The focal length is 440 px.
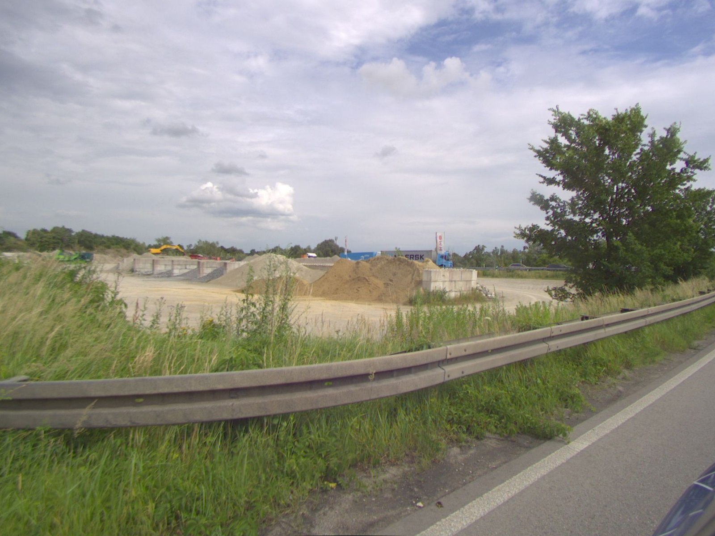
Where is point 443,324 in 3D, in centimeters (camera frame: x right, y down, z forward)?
(158, 100, 821)

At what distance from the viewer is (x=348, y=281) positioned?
3864 cm

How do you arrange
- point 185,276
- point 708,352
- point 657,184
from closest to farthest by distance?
point 708,352 < point 657,184 < point 185,276

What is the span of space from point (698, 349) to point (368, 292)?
27.4 meters

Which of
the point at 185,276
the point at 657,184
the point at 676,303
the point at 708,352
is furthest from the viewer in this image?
the point at 185,276

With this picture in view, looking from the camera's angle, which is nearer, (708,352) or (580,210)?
(708,352)

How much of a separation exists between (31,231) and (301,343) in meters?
10.9

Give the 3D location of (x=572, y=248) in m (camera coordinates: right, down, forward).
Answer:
(9.05, -0.80, 18.82)

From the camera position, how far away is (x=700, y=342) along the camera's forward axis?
340 inches

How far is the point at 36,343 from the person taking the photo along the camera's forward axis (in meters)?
4.09

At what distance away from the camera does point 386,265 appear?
3894 centimetres

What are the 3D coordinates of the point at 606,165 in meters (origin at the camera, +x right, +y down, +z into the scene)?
(9.11, -3.62, 16.34)

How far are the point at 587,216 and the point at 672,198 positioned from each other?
289cm

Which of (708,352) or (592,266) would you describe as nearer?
(708,352)

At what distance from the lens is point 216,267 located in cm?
5974

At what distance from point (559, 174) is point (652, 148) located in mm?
3434

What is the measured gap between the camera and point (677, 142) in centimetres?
1547

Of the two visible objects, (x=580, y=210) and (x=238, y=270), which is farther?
(x=238, y=270)

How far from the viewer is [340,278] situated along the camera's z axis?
39.1 m

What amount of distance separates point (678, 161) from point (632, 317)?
14.5 metres

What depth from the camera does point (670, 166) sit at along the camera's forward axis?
15418mm

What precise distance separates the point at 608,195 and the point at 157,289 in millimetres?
37615

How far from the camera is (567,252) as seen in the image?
59.7 ft
